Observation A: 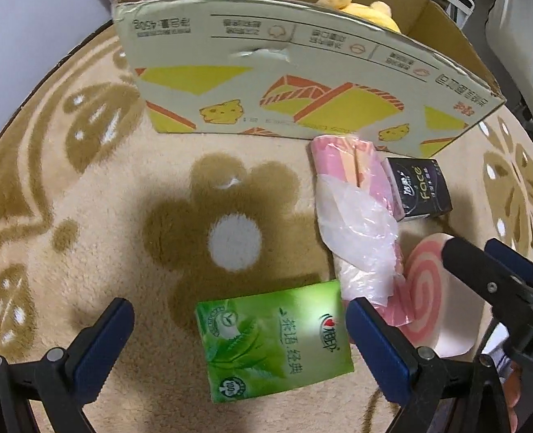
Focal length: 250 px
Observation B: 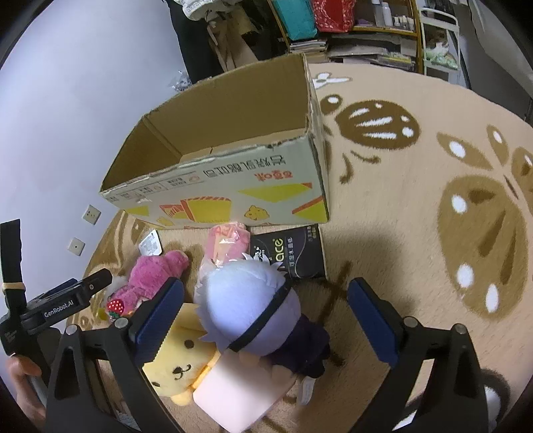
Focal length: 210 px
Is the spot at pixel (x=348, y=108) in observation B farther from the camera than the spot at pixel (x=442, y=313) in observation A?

yes

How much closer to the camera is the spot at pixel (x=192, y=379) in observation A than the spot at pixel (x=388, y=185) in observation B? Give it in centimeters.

6.2cm

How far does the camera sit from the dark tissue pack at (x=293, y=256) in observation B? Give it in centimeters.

16.5cm

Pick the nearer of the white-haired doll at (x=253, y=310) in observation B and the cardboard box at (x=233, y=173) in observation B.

the white-haired doll

